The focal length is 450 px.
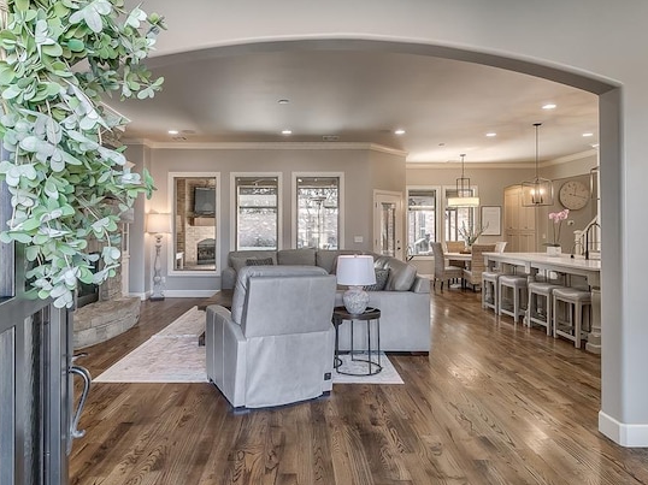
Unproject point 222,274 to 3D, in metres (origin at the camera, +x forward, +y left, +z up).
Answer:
(7.69, 1.73, -0.55)

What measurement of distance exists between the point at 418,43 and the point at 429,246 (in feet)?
28.8

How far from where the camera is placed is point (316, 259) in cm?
797

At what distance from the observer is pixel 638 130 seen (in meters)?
2.57

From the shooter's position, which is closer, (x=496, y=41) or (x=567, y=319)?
(x=496, y=41)

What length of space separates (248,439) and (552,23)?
3101 millimetres

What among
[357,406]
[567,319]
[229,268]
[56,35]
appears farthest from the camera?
[229,268]

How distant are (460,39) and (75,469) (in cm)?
320

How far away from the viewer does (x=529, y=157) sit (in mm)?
9715

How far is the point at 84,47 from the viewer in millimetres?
857

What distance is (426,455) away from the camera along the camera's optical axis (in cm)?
252

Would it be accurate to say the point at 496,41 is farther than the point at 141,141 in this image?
No

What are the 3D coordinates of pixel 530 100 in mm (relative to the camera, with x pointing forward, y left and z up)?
(5531, -2622, 1802)

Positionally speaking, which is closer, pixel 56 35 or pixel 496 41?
pixel 56 35

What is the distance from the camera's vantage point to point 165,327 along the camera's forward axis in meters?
5.84

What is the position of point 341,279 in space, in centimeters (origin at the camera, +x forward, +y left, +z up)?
(372, -15, -31)

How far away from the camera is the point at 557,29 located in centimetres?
261

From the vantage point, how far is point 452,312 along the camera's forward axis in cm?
692

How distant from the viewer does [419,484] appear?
2.23m

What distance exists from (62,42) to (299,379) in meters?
2.81

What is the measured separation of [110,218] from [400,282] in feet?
12.9

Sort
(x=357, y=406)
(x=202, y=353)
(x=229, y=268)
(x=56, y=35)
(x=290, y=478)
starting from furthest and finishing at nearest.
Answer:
(x=229, y=268) → (x=202, y=353) → (x=357, y=406) → (x=290, y=478) → (x=56, y=35)

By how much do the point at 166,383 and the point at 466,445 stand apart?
2.42 m
